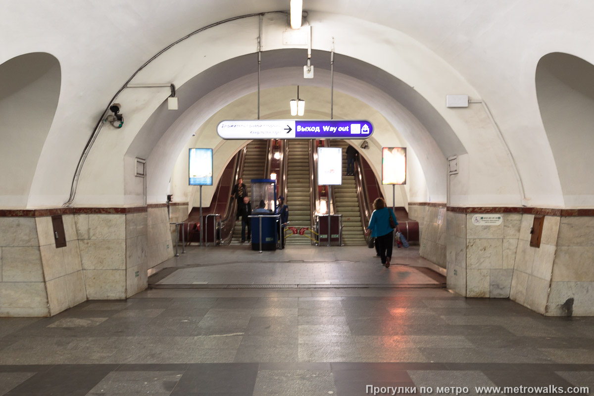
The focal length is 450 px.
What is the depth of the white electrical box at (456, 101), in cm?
634.0
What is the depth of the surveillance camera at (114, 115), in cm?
630.9
